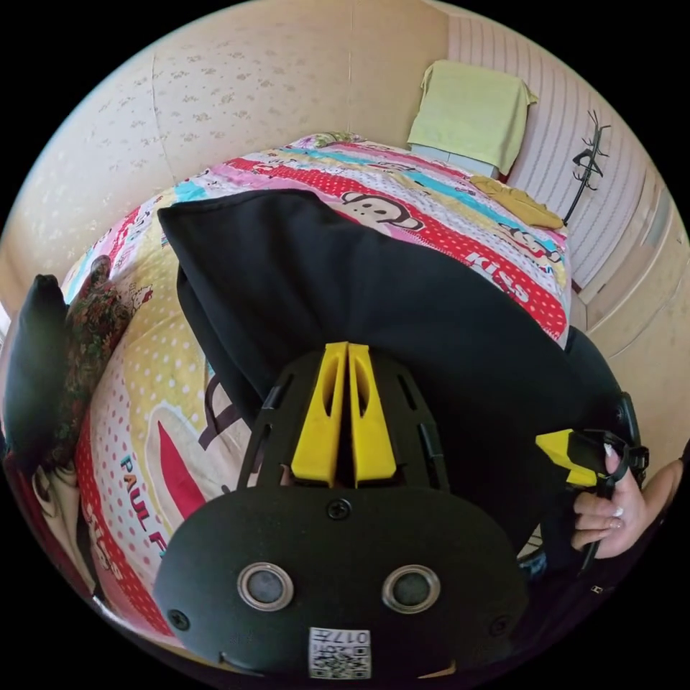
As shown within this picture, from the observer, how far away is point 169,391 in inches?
6.09

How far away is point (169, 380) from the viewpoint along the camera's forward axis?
0.526 feet

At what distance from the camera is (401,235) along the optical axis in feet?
1.004

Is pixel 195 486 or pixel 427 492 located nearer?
pixel 427 492

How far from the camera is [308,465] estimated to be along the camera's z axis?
0.061 meters

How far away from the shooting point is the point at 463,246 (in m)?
0.287

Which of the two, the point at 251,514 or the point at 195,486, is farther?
the point at 195,486

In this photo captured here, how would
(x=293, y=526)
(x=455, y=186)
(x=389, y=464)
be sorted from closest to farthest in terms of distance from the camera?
(x=293, y=526) < (x=389, y=464) < (x=455, y=186)

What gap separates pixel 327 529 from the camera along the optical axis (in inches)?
1.62

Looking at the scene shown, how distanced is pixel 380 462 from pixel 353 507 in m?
0.021

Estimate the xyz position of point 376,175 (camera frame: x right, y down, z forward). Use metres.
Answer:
(0.090, -0.539, 0.473)

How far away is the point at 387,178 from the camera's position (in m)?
0.459

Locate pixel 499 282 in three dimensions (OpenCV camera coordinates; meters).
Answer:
(0.221, -0.102, 0.235)

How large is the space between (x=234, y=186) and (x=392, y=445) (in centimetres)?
88.6

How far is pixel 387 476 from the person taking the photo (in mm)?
60

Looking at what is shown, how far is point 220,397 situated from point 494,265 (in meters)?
0.406

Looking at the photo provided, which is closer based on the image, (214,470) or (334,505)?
(334,505)

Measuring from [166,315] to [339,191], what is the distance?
1.516 feet

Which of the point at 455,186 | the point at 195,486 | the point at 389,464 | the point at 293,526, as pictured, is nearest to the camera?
the point at 293,526

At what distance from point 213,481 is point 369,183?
67.0 centimetres

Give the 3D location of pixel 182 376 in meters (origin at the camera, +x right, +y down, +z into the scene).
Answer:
(-0.166, 0.025, 0.163)

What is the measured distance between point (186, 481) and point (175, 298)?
9.45 inches

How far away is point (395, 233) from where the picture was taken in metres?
0.309
